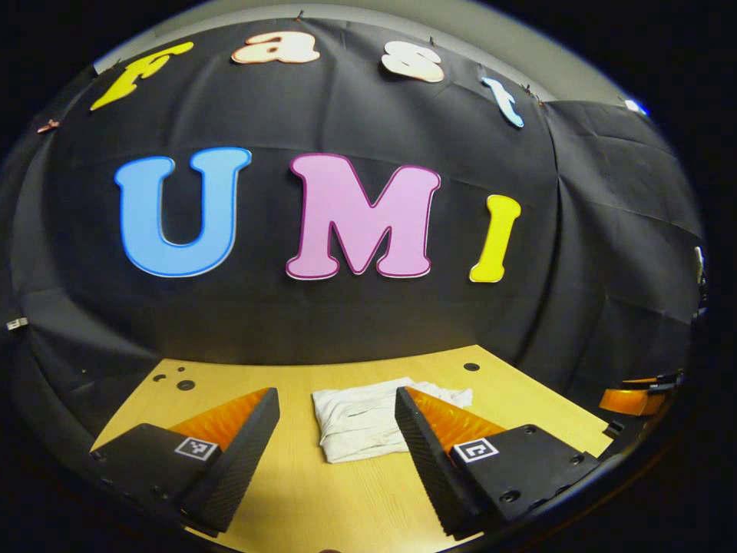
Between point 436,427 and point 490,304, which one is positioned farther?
point 490,304

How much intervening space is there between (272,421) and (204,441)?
1.99 inches

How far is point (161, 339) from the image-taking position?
1.478ft

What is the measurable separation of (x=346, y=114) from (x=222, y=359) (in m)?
0.731

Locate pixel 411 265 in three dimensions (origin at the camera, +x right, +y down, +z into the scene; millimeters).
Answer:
(107, -31, 597)

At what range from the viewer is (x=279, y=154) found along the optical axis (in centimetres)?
39.7

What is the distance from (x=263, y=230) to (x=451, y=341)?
68.1 cm

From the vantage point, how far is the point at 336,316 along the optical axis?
1.936ft

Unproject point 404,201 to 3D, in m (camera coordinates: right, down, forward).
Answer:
(0.083, -0.190, 0.524)

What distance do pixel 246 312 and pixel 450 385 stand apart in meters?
0.574

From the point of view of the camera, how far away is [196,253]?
41.3cm

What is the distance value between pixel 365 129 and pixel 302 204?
23.0 cm

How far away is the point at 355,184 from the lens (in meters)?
0.469

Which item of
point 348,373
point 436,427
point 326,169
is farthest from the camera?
point 348,373

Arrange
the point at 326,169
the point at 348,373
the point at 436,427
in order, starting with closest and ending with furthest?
1. the point at 436,427
2. the point at 326,169
3. the point at 348,373

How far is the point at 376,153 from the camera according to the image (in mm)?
461

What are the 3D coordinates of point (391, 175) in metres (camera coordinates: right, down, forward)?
(0.056, -0.249, 0.493)

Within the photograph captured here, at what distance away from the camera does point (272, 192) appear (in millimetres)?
426

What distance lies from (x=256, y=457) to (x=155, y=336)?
0.625 metres

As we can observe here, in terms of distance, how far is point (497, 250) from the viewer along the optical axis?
681mm

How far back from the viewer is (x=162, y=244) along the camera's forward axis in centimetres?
37.7

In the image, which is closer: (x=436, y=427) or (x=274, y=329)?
(x=436, y=427)

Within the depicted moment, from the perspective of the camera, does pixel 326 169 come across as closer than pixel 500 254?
Yes
